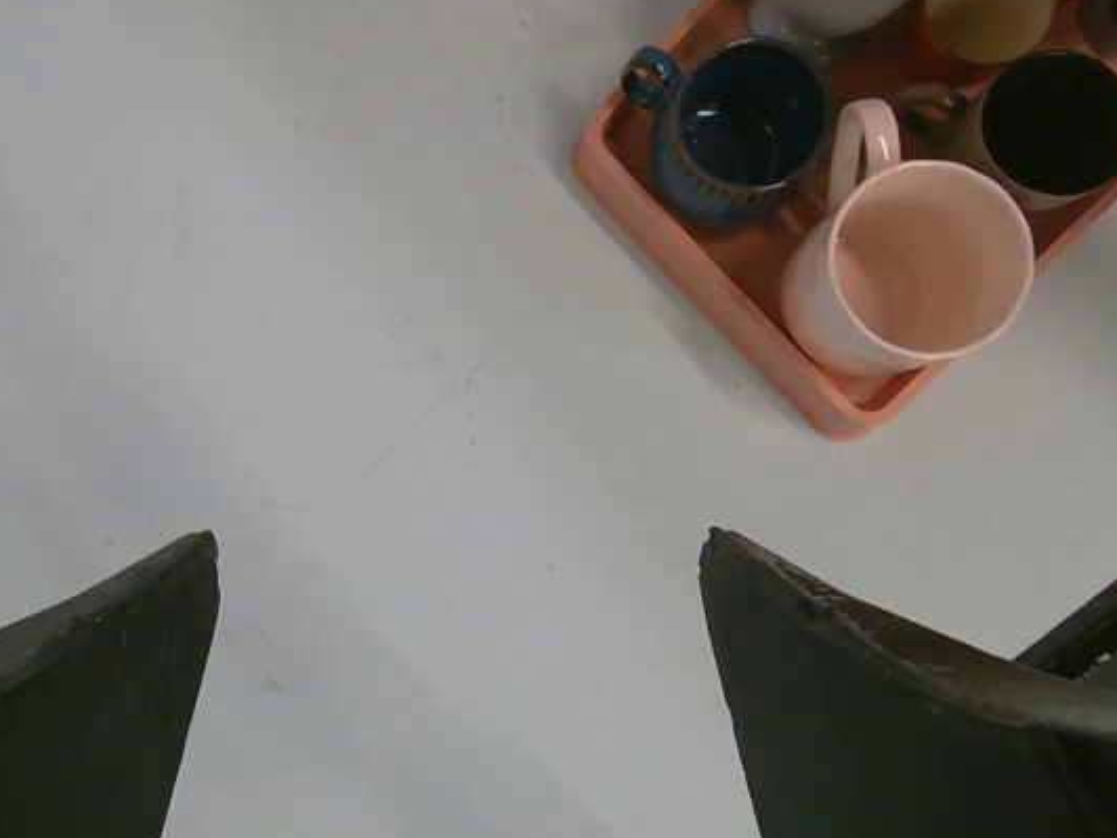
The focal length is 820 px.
Suppose the orange mug at pixel column 987, row 13 gets nudged to the right in the picture; would it end up more centred?
no
In this photo, which way should my eyes move to go from the white mug at pixel column 916, row 267 to the blue-grey mug at pixel column 744, row 124, left or right?
left
The arm sets a ruler down so it separates the white mug at pixel column 916, row 267 from the blue-grey mug at pixel column 744, row 124. Which side of the ruler is the blue-grey mug at pixel column 744, row 124 on in the image, right or left?
left
